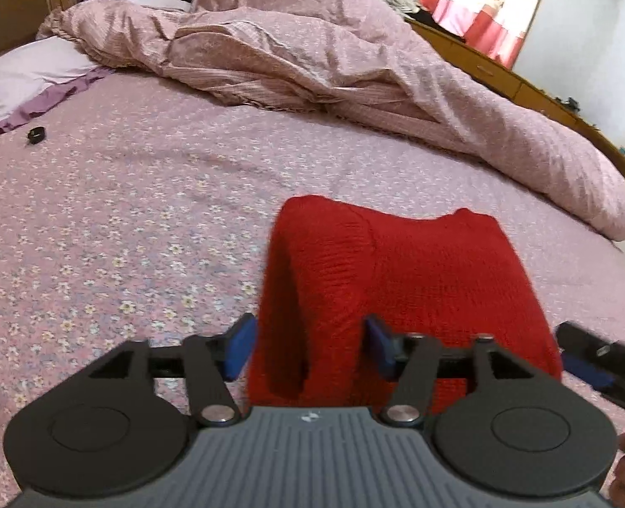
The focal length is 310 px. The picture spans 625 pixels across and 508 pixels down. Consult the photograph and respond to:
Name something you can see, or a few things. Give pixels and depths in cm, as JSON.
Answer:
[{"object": "flowered bedsheet", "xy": [124, 219], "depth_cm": 24.6}, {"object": "rumpled pink quilt", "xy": [312, 68], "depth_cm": 48.4}, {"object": "red sweater", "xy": [395, 286], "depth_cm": 17.4}]

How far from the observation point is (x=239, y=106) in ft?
1.561

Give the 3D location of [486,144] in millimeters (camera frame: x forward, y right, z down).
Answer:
(545, 359, -224)

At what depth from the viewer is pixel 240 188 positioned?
1.058 ft

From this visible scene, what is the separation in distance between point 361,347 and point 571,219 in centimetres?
79.6

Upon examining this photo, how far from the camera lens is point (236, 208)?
0.298m

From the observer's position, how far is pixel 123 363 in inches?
3.19

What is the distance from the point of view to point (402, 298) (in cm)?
16.9

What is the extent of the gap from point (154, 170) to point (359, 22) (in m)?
0.839

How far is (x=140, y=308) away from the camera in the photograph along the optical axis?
0.193 m

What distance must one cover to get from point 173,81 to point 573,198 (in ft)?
3.143

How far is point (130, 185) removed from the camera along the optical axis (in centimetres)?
28.0

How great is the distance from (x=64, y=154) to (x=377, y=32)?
95.8 centimetres

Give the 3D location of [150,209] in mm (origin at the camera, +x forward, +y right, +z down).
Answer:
(264, -152, -41)

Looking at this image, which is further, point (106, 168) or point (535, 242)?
point (535, 242)

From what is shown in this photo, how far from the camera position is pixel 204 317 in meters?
0.207

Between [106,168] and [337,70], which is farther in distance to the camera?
[337,70]

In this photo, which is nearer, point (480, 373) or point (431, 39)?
point (480, 373)
